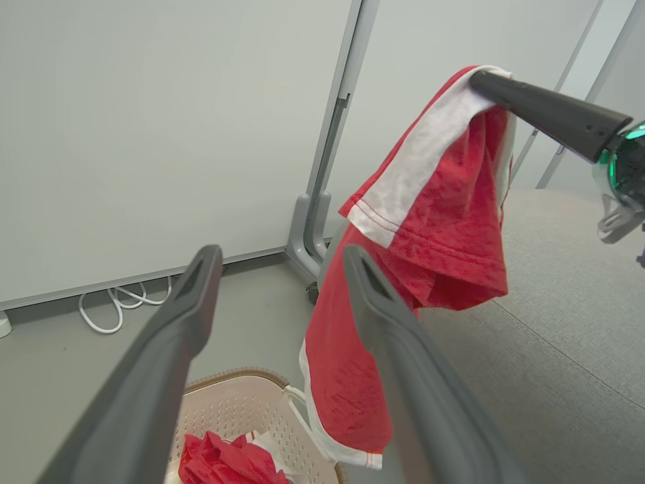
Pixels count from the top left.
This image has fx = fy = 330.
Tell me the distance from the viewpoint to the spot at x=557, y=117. 176 mm.
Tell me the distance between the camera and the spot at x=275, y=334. 760 mm.
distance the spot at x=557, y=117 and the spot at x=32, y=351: 815 mm.
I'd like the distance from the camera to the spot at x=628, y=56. 1161 mm.
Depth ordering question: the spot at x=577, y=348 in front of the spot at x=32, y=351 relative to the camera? Yes.
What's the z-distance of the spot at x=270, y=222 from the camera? 849 mm.
